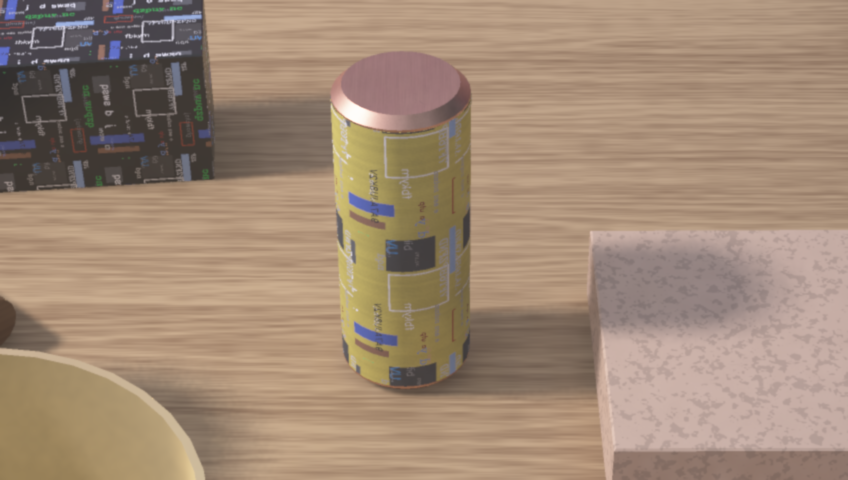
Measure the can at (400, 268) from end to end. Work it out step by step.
Real span ~ 13.9 cm
Endpoints: (400, 51), (400, 388)
Apparent span = 388 - 51 = 337 px
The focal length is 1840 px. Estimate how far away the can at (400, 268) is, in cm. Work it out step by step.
Depth = focal length * real span / apparent span = 1840 * 13.9 / 337 = 75.9 cm
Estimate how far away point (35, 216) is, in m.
0.853
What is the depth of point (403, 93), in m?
0.685
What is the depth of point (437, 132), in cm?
67.8
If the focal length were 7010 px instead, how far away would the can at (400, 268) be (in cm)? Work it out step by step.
Depth = focal length * real span / apparent span = 7010 * 13.9 / 337 = 289.1 cm
